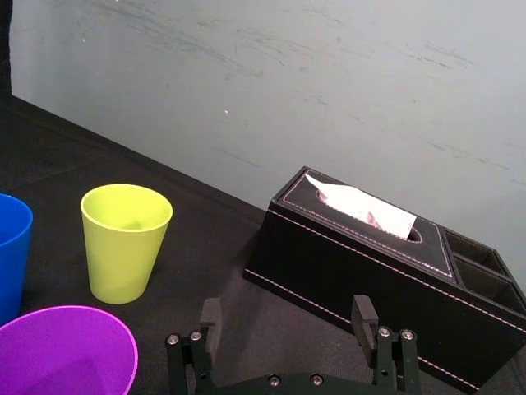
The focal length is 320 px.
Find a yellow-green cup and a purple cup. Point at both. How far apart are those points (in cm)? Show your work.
Yellow-green cup: pixel (126, 217), depth ≈ 27.5 cm
Purple cup: pixel (77, 350), depth ≈ 16.7 cm
Difference in the image plane ≈ 6.7 cm
Depth difference = 27.5 - 16.7 = 10.8 cm
Distance = √(difference in the image plane² + depth difference²) = √(6.7² + 10.8²) = 12.7 cm
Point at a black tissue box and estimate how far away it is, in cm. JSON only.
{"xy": [439, 284], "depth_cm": 26.4}
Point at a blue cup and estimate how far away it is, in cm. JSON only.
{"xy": [15, 213], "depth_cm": 21.0}
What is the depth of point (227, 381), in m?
0.236
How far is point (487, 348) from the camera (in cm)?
27.0
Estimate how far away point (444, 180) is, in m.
0.612
